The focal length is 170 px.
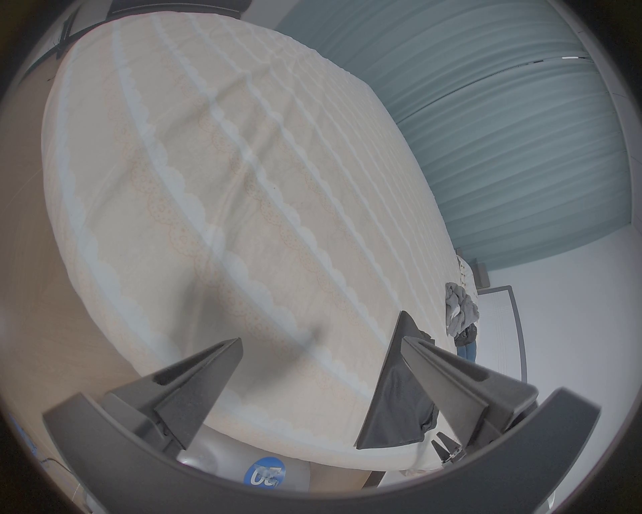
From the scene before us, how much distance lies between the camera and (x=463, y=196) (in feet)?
3.867

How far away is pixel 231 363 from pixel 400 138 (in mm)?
1147

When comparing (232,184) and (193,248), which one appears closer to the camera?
(193,248)

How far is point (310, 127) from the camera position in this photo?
0.747 feet

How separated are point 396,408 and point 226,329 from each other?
275mm

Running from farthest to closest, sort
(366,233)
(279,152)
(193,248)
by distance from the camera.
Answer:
(366,233)
(279,152)
(193,248)

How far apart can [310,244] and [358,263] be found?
8.2 cm

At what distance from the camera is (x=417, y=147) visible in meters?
1.153

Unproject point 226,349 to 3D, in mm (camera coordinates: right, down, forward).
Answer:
(-46, 45, 73)

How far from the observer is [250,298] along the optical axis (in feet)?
0.407

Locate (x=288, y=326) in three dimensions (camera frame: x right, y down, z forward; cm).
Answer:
(-2.7, 5.8, 13.9)

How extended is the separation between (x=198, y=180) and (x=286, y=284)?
0.369ft

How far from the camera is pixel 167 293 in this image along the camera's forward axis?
0.086 meters

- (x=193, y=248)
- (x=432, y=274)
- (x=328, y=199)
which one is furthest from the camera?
(x=432, y=274)

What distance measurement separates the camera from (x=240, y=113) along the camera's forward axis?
14.9 centimetres

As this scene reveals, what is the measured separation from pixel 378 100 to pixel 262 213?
4.155ft

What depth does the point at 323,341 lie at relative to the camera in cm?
15.9

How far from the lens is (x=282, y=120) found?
191 mm

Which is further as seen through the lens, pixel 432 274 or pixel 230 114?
pixel 432 274

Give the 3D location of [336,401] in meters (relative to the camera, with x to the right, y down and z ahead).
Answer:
(0.017, 0.152, 0.150)

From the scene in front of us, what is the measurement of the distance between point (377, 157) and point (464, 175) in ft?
4.311

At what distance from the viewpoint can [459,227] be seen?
135.7 cm

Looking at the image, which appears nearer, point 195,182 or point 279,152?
point 195,182
